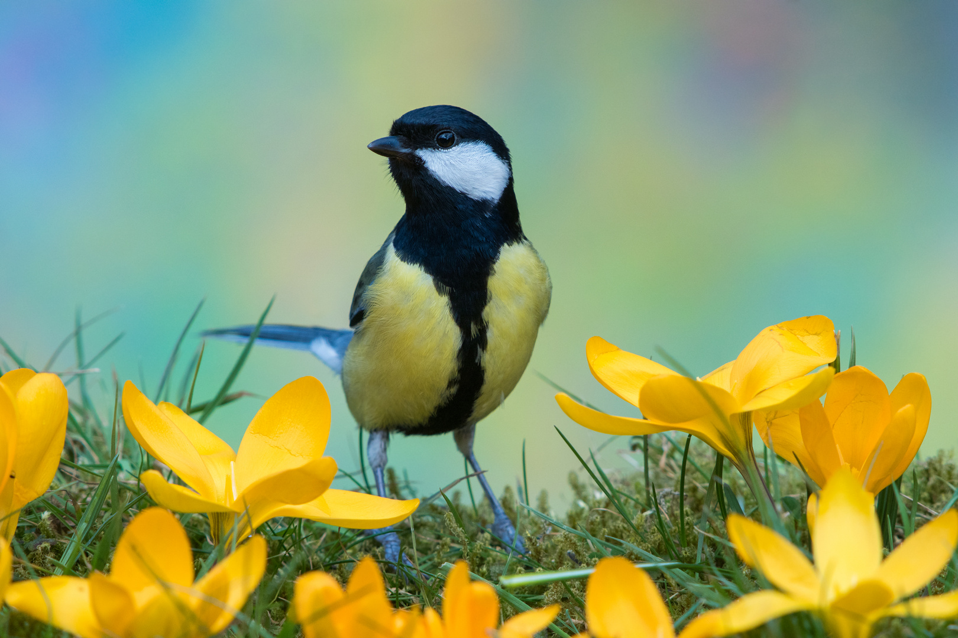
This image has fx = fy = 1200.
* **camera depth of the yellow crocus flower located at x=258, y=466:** 27.5 centimeters
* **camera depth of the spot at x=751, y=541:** 23.8 centimeters
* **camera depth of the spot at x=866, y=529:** 24.4 centimeters
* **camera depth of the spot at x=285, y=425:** 27.9 centimeters
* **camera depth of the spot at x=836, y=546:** 24.4 centimeters
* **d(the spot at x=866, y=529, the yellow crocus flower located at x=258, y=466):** 13.3 centimeters
